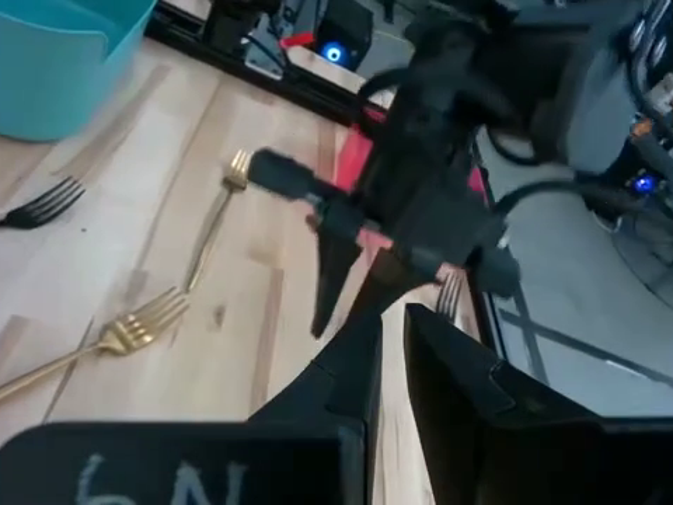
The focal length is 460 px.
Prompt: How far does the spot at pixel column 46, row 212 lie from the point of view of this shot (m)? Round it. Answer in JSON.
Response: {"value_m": 0.36}

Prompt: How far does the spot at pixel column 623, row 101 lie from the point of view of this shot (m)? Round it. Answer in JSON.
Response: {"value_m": 0.21}

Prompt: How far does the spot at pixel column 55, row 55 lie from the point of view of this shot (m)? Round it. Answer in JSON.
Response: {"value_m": 0.33}

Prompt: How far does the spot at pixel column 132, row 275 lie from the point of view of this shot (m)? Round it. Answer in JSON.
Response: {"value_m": 0.36}

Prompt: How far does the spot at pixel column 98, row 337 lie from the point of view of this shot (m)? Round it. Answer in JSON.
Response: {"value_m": 0.31}

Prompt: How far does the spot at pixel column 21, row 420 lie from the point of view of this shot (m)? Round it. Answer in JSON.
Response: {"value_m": 0.27}

